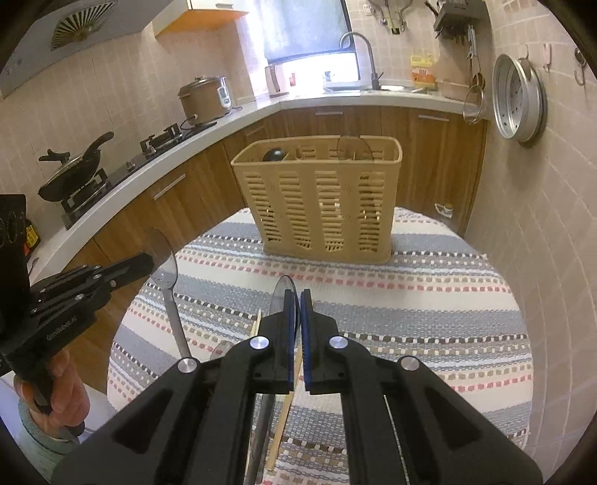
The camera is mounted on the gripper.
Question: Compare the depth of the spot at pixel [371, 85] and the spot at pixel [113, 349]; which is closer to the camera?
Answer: spot at pixel [113, 349]

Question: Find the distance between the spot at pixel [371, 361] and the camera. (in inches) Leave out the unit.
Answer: 2.7

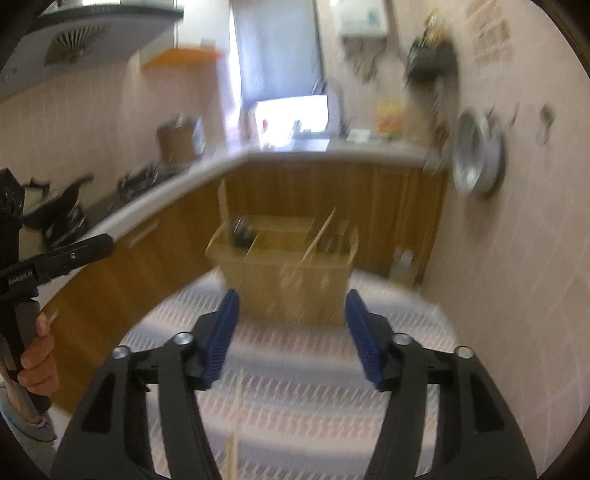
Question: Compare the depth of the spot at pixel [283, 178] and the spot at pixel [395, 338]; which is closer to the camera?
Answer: spot at pixel [395, 338]

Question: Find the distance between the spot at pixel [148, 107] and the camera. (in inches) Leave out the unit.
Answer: 39.9

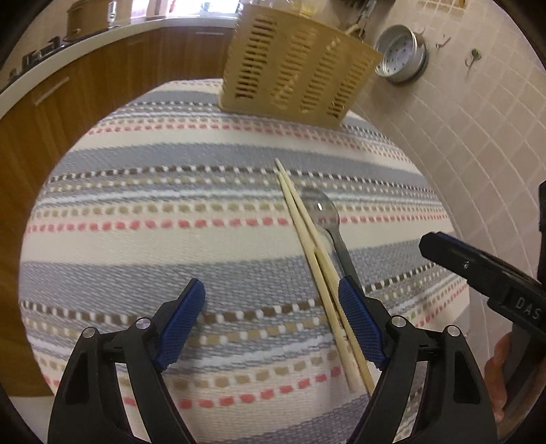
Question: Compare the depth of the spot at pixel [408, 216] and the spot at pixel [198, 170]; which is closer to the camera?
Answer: spot at pixel [198, 170]

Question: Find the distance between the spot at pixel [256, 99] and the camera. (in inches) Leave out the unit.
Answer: 8.9

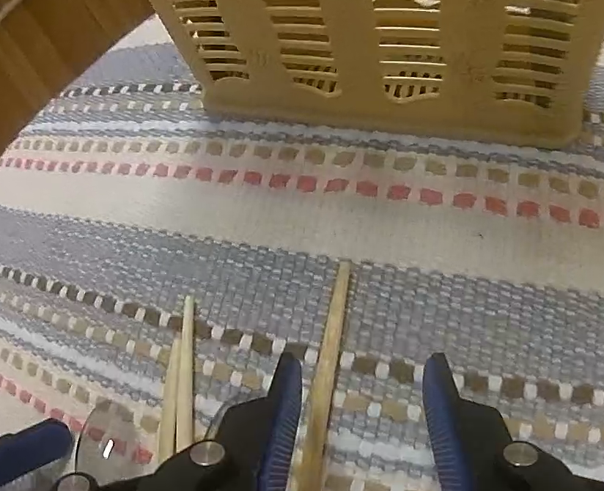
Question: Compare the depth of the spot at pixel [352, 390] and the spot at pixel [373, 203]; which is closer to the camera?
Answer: spot at pixel [352, 390]

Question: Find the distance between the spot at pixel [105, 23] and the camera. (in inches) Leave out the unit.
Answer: 25.0

